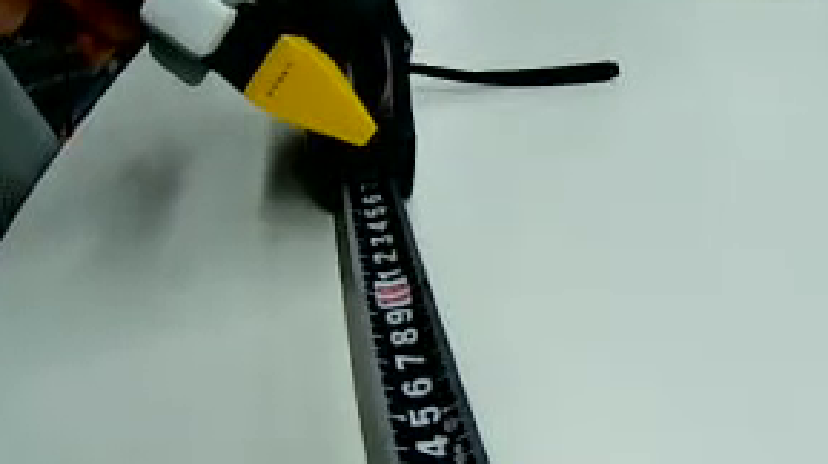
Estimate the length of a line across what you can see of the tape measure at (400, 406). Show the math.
True size: about 3.0 cm
Opposite edges: (361, 420), (464, 385)
Apparent size = sqrt((464 - 361)^2 + (420 - 385)^2) = 109 px
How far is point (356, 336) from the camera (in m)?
0.185
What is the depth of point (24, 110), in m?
0.295
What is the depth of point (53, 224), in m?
0.246
